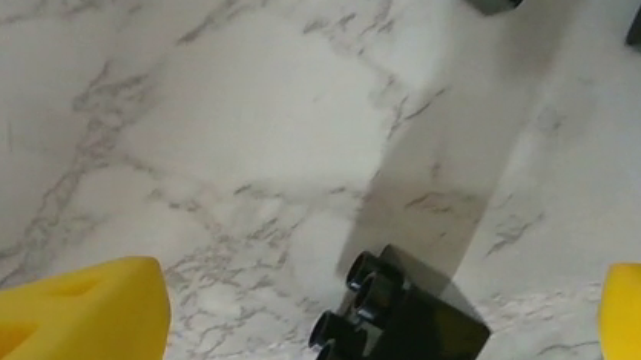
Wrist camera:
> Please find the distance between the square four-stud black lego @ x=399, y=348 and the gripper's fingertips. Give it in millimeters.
25 mm
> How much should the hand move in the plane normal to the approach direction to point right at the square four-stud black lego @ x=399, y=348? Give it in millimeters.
3 mm to the right; 23 mm down
